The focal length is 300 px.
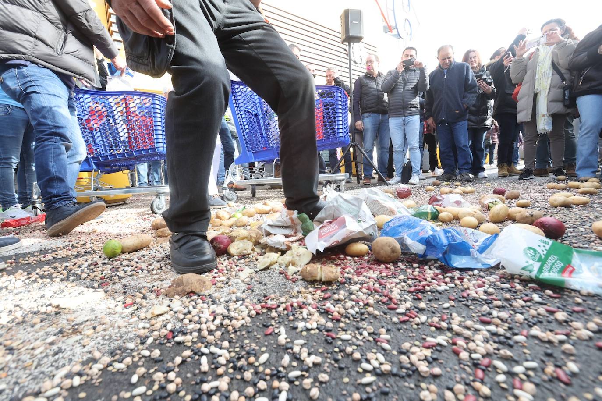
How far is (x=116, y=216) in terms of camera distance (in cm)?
282

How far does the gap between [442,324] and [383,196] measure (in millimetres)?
1150

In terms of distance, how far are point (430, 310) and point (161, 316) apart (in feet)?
2.40

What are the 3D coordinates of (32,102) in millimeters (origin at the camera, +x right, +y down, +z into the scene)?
(-1645, -601, 1814)

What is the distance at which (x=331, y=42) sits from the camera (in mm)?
18594

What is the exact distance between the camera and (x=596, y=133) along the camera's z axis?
113 inches

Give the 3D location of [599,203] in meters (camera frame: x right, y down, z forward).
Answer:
(1.89, 0.02, 1.88)

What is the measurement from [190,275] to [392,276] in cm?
68

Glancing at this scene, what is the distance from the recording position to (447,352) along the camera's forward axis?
61 centimetres

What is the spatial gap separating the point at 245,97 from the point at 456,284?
269 centimetres

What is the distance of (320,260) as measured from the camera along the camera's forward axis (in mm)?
1182

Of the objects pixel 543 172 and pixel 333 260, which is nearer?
pixel 333 260

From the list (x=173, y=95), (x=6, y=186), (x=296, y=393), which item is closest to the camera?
(x=296, y=393)

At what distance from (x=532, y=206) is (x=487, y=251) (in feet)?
4.20

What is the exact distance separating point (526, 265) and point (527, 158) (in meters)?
3.97

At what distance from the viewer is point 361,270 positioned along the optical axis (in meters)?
1.05

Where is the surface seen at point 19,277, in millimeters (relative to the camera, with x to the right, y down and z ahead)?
(-1132, 308, 1192)

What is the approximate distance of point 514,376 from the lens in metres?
0.54

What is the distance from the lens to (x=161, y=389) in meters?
0.57

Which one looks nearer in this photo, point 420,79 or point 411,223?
point 411,223

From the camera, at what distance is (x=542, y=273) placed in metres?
0.82

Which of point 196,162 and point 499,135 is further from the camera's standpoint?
point 499,135

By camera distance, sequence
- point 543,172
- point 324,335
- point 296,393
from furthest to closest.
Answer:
point 543,172
point 324,335
point 296,393
